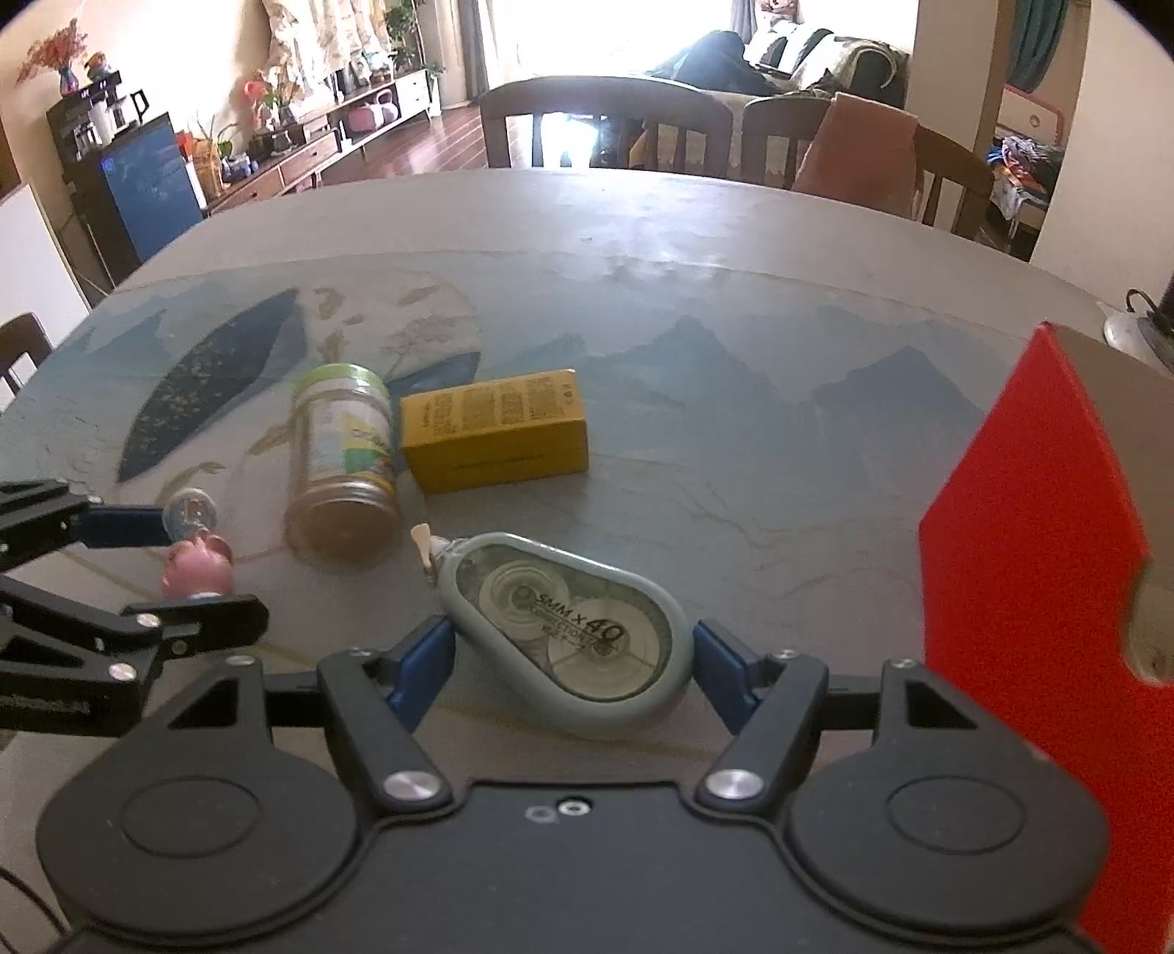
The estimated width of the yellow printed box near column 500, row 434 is 1.6 inches.
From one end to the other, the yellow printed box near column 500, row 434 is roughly 2.7 inches.
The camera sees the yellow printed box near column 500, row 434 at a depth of 7.8 inches.
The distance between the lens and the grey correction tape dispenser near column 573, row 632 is 5.3 inches.
